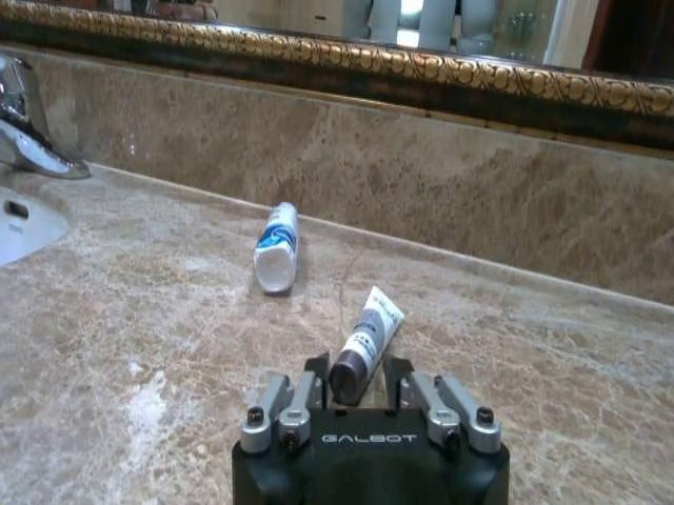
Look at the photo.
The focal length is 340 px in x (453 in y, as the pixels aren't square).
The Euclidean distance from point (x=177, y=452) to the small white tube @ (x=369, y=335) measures 12.3 cm.
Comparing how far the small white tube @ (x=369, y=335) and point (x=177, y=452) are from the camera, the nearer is point (x=177, y=452).
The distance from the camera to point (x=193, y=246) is 36.4 cm.
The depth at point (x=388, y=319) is 26.6 cm.
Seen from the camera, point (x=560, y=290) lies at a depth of 39.9 cm.
